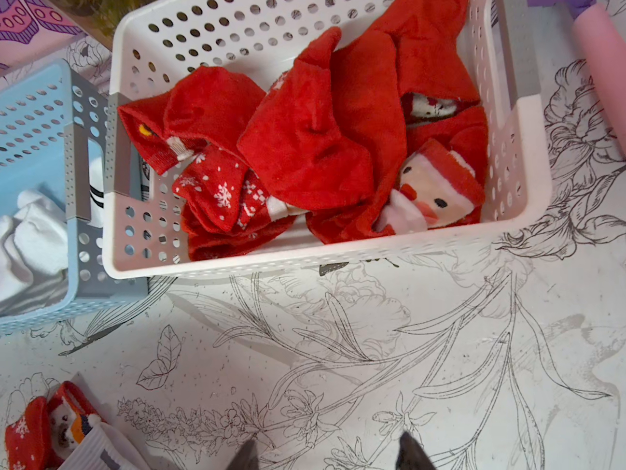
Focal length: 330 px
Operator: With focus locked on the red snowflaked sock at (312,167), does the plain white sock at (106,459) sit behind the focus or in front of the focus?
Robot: behind the focus
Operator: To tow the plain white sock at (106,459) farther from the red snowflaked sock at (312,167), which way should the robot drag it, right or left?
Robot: left
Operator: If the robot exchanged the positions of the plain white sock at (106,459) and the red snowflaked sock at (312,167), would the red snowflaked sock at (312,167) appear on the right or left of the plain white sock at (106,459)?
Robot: left
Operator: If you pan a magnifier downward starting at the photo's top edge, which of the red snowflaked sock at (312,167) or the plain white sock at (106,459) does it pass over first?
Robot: the red snowflaked sock
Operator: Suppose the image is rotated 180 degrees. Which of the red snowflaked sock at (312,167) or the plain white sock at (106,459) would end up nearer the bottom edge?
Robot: the red snowflaked sock
